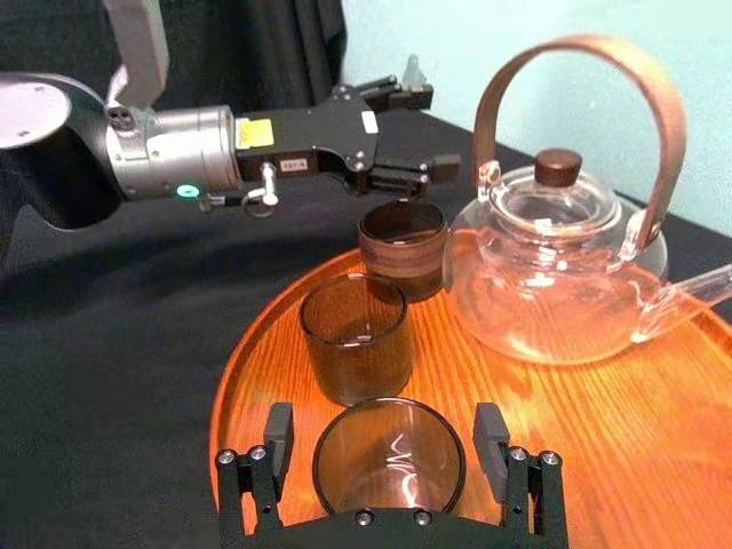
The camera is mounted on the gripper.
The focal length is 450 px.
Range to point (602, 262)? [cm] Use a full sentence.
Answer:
Looking through the camera, point (602, 262) is about 26.2 centimetres away.
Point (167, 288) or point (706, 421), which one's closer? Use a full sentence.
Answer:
Looking at point (706, 421) and point (167, 288), what sits nearer the lens is point (706, 421).
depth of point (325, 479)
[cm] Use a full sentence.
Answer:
Point (325, 479) appears at a camera distance of 20.8 centimetres.
